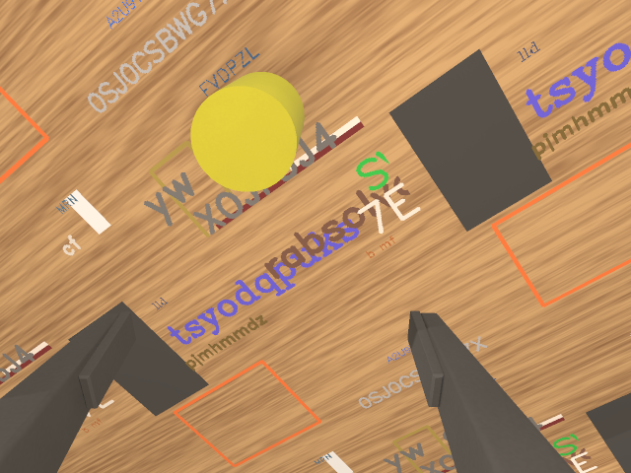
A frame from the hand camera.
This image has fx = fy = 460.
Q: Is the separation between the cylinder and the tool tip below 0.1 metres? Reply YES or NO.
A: YES
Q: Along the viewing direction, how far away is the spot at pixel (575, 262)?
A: 0.235 metres
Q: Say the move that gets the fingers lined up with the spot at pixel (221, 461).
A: left by 0.050 metres and down by 0.192 metres
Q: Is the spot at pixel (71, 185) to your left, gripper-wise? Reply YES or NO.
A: YES
